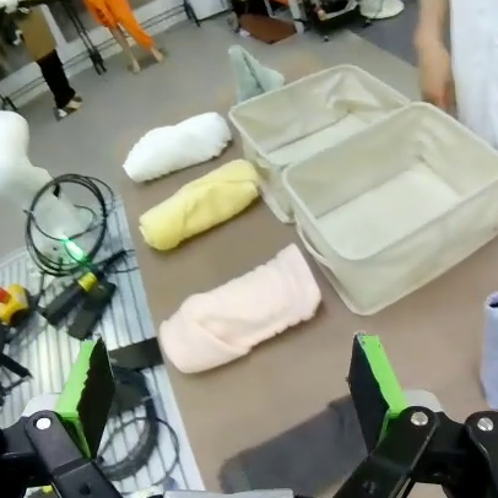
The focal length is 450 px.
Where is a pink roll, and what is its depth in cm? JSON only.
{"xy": [241, 310], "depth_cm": 59.9}
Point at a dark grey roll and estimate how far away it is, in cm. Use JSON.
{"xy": [302, 453], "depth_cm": 44.3}
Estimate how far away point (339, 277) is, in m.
0.598
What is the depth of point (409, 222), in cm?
69.0
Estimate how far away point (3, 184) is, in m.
0.864
